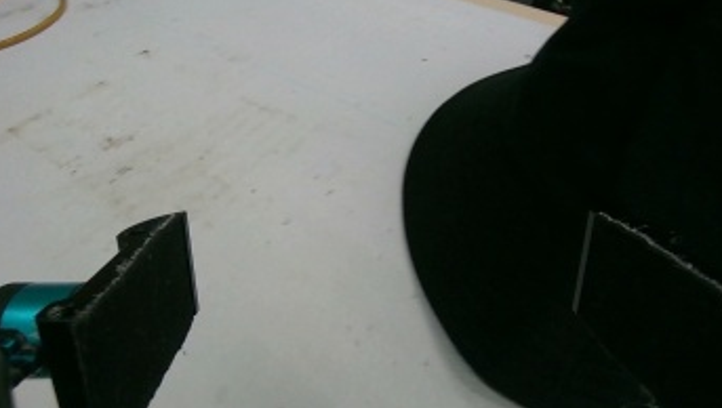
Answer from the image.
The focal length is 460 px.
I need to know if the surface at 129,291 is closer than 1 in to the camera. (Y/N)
N.

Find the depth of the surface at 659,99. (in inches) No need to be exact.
6 in.

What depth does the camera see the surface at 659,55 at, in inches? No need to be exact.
6 in.

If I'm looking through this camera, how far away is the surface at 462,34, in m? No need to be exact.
0.40 m.

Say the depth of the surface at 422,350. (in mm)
202 mm.

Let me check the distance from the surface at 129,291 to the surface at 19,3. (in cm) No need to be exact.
51 cm.

